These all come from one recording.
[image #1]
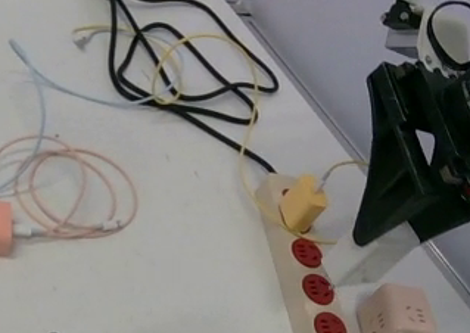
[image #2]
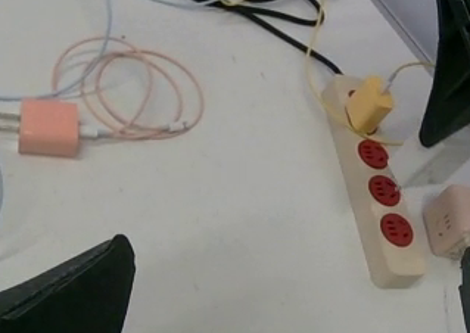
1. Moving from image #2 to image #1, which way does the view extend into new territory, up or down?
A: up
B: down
A
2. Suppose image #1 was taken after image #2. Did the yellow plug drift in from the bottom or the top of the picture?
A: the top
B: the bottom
A
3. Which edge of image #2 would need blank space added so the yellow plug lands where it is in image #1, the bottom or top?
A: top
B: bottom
A
